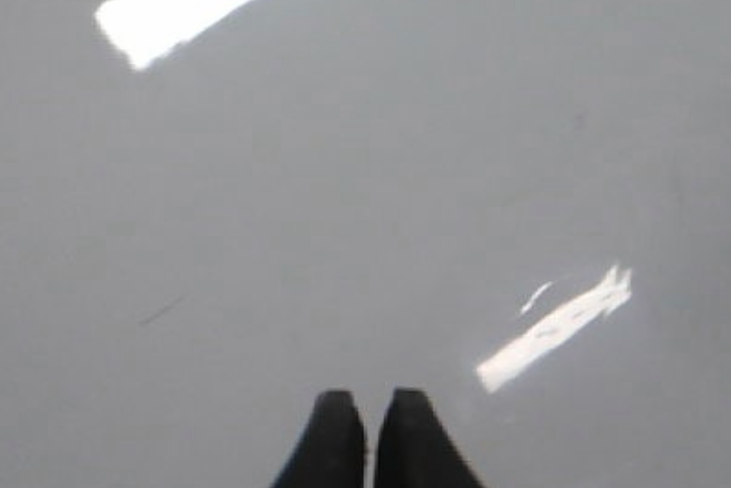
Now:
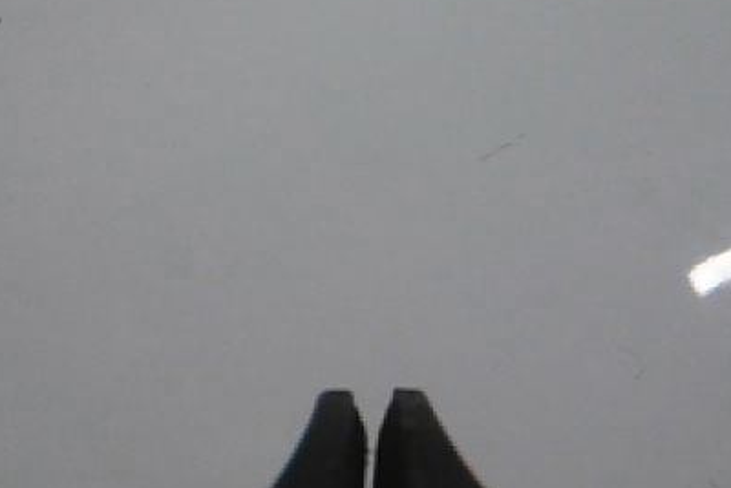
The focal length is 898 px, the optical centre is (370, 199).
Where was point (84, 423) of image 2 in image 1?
out of view
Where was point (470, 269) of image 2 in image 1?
[130, 433]
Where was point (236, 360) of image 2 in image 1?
out of view
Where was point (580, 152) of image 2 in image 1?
[232, 314]
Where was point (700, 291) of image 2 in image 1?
hidden
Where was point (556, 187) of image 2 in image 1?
[211, 348]
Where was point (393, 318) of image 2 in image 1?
out of view
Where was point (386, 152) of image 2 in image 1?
[49, 323]
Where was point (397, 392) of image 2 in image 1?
on the gripper
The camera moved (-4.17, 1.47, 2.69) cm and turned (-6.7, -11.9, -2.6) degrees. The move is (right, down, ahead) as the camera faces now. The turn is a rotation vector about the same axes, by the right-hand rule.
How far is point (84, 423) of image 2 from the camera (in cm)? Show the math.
Match in image 1: out of view, so can't triangulate
Estimated depth ≈ 25.7 cm
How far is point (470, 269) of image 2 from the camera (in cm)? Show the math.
Match in image 1: (130, 433)
Lens distortion: small
With the camera's turn undone = (130, 433) rotated by (6.7, 11.9, 2.6) degrees = (318, 311)
Parallax in x = 318 - 470 = -152 px
Pixels from centre = 318 - 370 = -52 px
Depth = (focal length * move right - pixels from centre * move ahead) / parallax = (898 * (-4.17) - (-52) * 2.69) / (-152) = (-3744.66 - (-139.88)) / (-152) = -3604.78 / (-152) = 23.7 cm
